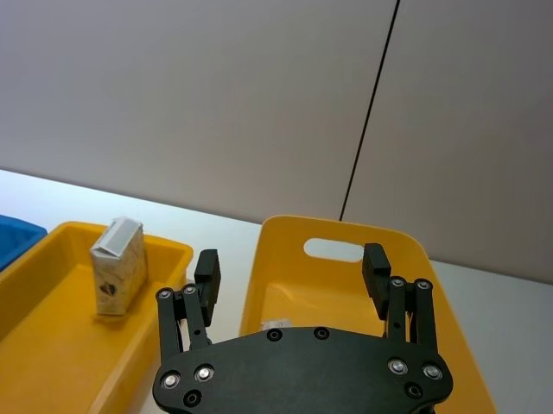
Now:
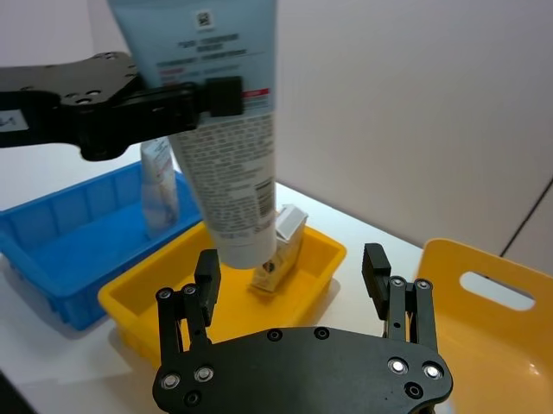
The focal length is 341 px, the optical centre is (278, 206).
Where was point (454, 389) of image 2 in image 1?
hidden
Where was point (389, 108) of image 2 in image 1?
[210, 98]
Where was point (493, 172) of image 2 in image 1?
[315, 145]
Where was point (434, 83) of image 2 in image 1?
[244, 68]
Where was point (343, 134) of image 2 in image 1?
[174, 132]
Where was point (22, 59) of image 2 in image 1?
out of view
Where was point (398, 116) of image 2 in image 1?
[221, 105]
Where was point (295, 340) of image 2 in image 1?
on the gripper
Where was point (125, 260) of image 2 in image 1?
out of view
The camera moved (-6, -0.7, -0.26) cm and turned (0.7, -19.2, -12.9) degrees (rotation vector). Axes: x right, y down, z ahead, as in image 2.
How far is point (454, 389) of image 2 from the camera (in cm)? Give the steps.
Same point in image 1: hidden, so can't triangulate
Depth by eye ≈ 37.5 cm
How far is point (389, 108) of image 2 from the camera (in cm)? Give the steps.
Same point in image 1: (210, 98)
Lens distortion: small
Corrected for the turn = (210, 98) rotated by (-0.7, 19.2, 12.9) degrees = (350, 103)
Shift in x = 350 - 389 = -39 px
Pixels from centre = 350 - 278 = 72 px
Depth = (focal length * move right - pixels from centre * move ahead) / shift = (341 * (-6) - 72 * (-0.26)) / (-39) = (-2046 - (-18.72)) / (-39) = -2027.28 / (-39) = 52.0 cm
